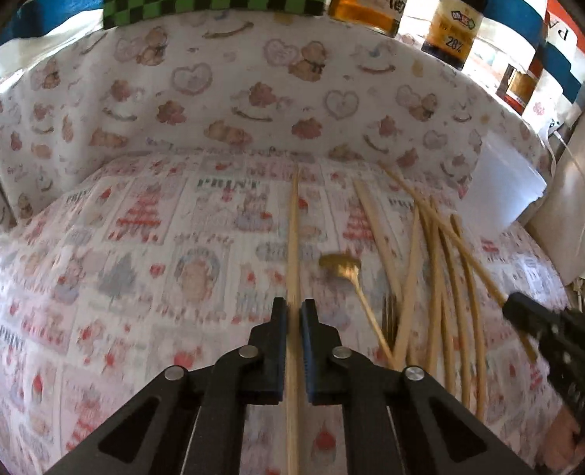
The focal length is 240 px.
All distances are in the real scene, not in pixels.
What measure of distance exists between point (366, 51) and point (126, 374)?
0.288 m

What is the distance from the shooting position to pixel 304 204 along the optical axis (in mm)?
192

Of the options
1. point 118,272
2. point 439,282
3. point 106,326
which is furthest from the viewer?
point 439,282

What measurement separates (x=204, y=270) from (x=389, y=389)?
0.119 m

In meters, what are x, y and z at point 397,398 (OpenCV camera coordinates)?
(0.035, 0.053, 0.061)

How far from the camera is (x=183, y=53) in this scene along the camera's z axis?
13.5cm

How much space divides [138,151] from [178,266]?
156 mm

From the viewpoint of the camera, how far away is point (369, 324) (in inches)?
5.27

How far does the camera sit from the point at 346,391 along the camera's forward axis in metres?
0.063

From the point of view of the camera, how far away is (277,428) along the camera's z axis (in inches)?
3.48

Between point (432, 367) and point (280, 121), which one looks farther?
point (280, 121)

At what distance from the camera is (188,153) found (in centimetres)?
21.4

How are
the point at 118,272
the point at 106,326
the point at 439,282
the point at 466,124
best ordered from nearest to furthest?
the point at 106,326
the point at 118,272
the point at 439,282
the point at 466,124

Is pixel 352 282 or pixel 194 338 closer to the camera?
pixel 194 338

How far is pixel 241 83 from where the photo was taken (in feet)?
0.551

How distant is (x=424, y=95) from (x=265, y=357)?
266mm

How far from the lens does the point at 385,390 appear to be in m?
0.062

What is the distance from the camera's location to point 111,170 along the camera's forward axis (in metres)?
0.187

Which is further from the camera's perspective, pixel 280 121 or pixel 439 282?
pixel 280 121

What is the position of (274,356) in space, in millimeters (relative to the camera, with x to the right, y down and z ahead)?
(-6, 43, 80)

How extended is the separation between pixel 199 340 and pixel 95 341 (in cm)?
6.8

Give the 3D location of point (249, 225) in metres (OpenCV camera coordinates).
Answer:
(-0.030, -0.009, 0.168)

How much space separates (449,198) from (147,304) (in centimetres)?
32.7
